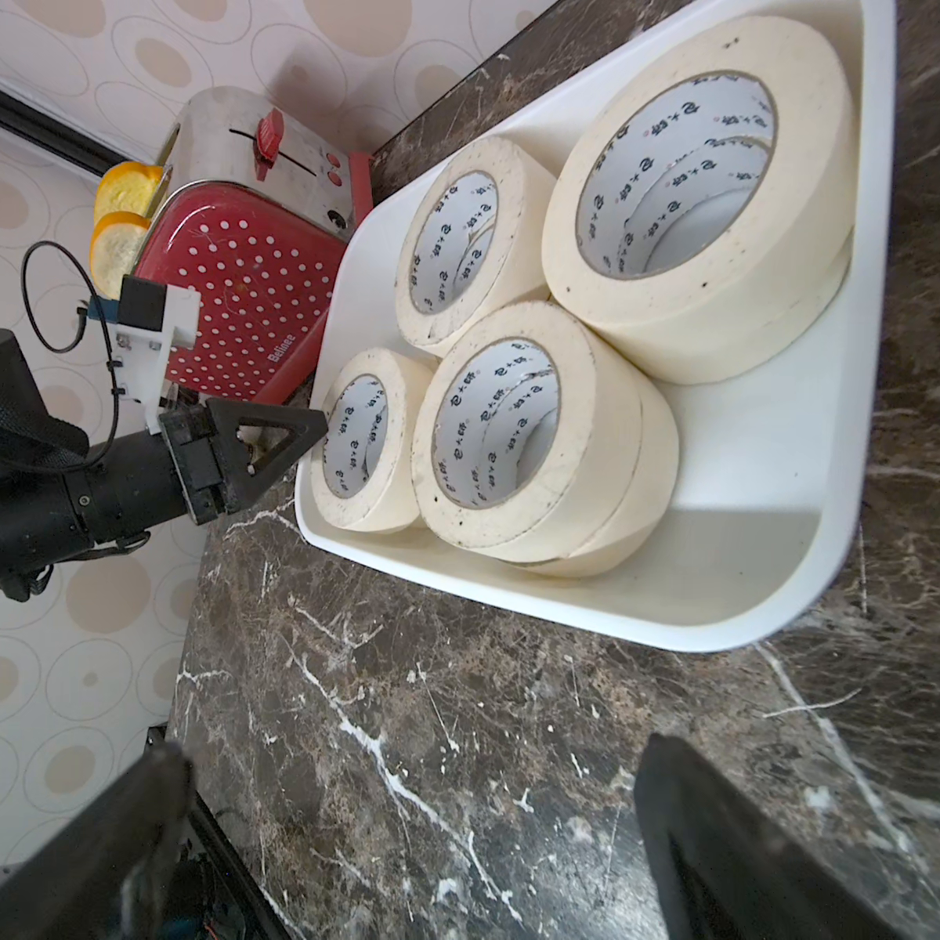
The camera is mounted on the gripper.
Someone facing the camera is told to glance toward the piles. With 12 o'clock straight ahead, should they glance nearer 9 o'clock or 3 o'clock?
9 o'clock

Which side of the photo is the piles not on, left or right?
left

